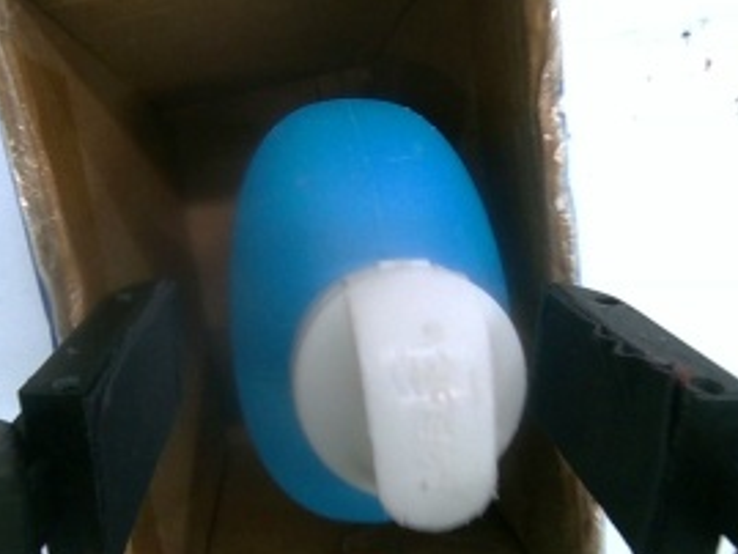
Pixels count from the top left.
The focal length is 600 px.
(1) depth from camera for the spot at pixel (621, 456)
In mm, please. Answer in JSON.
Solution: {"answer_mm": 81}
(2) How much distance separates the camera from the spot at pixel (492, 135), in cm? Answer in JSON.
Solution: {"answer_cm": 13.4}
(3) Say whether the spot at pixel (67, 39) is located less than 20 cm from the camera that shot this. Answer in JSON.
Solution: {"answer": true}
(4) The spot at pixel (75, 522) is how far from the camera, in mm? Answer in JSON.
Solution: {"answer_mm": 65}
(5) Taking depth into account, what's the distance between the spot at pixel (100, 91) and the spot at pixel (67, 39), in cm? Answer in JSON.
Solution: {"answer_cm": 2.3}
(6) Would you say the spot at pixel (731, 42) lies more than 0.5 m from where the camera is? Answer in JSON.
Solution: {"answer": false}
